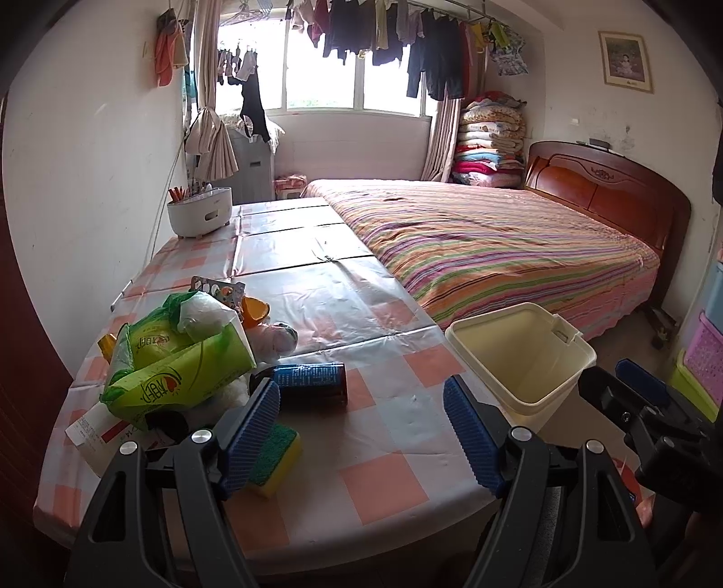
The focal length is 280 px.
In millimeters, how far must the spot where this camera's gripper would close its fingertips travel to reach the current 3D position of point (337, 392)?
118

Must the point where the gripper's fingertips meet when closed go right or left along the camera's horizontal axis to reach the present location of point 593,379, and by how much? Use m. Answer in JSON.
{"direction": "right", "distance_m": 0.120}

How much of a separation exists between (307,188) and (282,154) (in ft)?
3.790

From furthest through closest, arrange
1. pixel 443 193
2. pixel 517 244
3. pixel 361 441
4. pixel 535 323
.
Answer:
pixel 443 193, pixel 517 244, pixel 535 323, pixel 361 441

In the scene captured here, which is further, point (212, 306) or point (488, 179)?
point (488, 179)

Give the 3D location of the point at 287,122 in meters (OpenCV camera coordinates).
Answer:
(-0.715, -1.782, 2.185)

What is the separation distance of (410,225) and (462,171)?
2.320 m

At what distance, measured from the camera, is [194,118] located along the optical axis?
1.205 meters

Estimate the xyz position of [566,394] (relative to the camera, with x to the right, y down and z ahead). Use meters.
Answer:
(0.280, 0.120, 0.288)

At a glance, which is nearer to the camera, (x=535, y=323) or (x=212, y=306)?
(x=212, y=306)

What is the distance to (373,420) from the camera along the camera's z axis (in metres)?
0.247

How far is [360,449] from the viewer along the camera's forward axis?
22.1cm

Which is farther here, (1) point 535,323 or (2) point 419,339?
(1) point 535,323

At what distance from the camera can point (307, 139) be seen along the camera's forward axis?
2.338 meters

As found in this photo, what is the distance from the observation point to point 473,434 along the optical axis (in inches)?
3.30

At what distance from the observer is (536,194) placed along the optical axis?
197.9cm

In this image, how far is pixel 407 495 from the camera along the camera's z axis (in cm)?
18.2

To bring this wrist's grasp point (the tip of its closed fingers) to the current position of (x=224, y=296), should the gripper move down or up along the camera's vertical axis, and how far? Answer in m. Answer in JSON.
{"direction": "up", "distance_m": 0.044}

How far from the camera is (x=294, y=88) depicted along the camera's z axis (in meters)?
2.031

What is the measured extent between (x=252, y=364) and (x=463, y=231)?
0.692 m

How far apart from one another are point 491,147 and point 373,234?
2272 mm

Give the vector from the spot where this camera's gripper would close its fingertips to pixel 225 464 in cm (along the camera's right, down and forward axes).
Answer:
(-4.1, 1.3, -6.4)

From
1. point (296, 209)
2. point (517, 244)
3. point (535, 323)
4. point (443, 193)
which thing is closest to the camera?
point (535, 323)

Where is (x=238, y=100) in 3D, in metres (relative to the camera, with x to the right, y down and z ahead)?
(-0.936, -1.566, 1.520)

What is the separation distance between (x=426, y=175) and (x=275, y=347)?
3.055 m

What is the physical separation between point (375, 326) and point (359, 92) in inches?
114.25

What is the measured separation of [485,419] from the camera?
0.084 m
